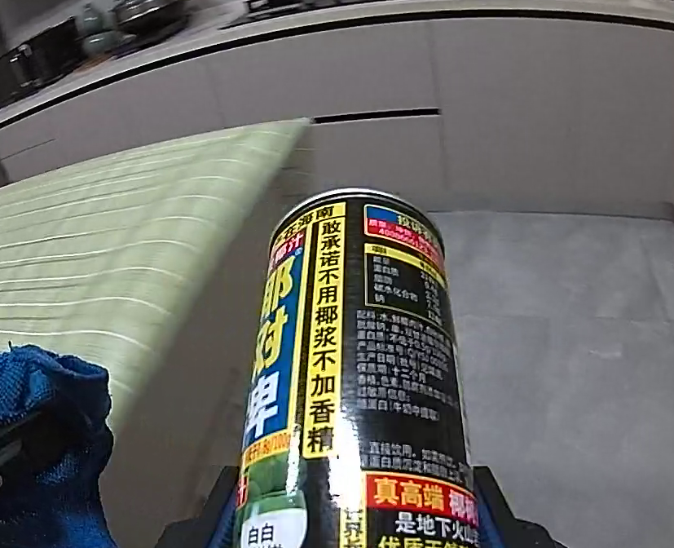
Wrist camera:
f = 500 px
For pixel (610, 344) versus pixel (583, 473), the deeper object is pixel (610, 344).
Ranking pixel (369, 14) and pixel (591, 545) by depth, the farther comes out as pixel (369, 14).
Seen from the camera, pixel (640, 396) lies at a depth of 110.5 cm.
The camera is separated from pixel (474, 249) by 166.6 cm.
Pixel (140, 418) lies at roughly 30.1 cm from the camera.
